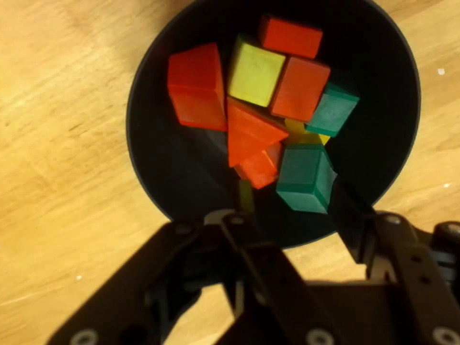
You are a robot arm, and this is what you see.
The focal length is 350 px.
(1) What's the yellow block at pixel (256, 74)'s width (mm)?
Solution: Something like 29 millimeters.
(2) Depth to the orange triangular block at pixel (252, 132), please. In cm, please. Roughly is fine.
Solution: That's 23 centimeters.
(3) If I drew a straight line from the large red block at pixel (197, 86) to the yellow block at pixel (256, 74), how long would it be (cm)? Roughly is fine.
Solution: About 4 centimeters, straight-line.
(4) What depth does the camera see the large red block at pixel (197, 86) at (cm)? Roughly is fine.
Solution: Roughly 20 centimeters.
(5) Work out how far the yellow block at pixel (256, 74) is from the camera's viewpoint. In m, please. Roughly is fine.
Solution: Estimated at 0.21 meters.
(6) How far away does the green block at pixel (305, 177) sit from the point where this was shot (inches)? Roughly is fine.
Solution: The depth is 9 inches.
